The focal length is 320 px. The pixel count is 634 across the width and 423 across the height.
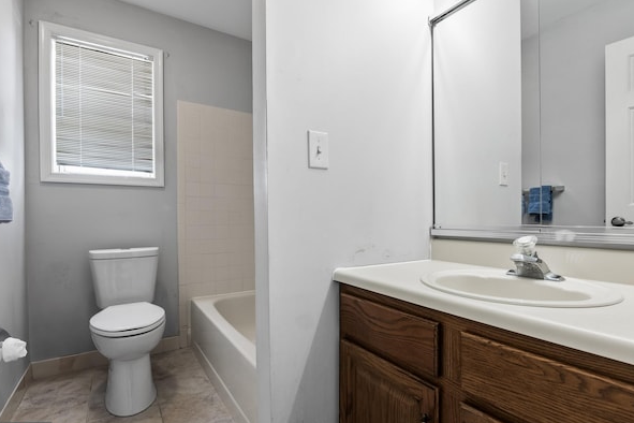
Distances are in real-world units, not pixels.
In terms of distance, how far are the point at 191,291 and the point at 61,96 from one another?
1.57m

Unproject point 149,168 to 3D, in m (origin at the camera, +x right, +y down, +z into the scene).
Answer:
(-1.23, -0.32, 2.37)

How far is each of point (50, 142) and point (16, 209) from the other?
1.66 feet

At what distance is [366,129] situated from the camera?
118 centimetres

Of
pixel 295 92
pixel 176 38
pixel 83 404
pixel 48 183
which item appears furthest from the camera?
pixel 176 38

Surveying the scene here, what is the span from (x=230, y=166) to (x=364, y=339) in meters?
2.03

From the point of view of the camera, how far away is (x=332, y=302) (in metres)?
1.09

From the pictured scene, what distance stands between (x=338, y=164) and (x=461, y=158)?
57 centimetres

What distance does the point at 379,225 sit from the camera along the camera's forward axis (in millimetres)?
1200

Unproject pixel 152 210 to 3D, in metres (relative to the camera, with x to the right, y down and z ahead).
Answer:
(-1.20, 0.00, 2.34)

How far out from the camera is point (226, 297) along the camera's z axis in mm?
2487

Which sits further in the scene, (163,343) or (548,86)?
(163,343)

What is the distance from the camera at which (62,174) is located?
2064 millimetres

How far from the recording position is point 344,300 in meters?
1.07

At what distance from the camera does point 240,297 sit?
256 cm

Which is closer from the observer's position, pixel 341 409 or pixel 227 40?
pixel 341 409

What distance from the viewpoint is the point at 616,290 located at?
0.78m

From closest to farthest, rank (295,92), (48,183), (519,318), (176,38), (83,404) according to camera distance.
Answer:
(519,318)
(295,92)
(83,404)
(48,183)
(176,38)

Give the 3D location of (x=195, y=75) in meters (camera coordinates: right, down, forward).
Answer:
(-0.94, -1.06, 2.52)

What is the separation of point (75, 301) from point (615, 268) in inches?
108

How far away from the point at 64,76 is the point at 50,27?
0.29 m

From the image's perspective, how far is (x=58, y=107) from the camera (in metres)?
2.08

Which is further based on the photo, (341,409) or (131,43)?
(131,43)
